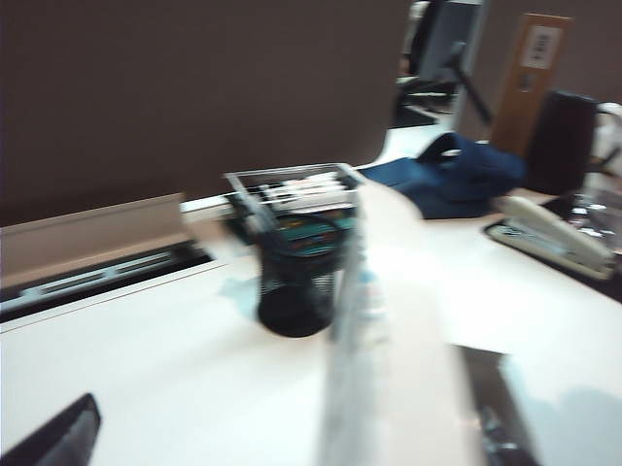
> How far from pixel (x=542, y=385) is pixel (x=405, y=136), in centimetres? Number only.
78.0
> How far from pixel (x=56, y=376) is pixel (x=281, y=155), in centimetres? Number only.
43.9
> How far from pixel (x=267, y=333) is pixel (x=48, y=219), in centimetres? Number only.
29.1
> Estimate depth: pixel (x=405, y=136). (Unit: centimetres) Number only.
109.5
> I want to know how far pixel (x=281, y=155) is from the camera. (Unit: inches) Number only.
27.8
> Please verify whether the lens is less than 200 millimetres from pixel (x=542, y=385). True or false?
False
